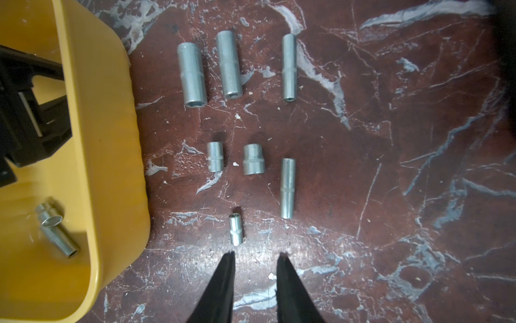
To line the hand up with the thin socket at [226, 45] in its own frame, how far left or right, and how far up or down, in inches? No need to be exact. 1 in to the left; 4 in up
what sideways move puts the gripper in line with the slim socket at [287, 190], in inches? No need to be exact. 1 in to the right
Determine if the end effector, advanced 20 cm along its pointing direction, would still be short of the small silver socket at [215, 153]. no
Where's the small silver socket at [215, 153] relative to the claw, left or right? left
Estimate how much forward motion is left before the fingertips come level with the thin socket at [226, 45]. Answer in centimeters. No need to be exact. 11 cm
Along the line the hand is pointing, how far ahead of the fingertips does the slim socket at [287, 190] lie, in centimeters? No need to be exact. 6 cm
